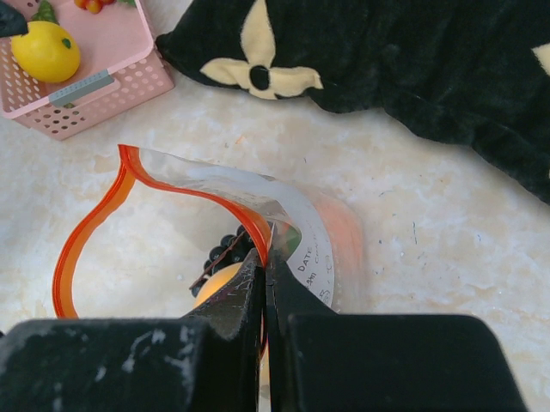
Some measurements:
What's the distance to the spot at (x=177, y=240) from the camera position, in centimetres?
41.2 cm

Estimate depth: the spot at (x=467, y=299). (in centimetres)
34.2 cm

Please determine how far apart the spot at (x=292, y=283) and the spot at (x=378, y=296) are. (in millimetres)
287 mm

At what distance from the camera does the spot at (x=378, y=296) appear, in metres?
0.357 m

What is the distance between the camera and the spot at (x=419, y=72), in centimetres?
31.7 cm

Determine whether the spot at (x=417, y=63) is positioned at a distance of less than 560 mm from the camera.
yes

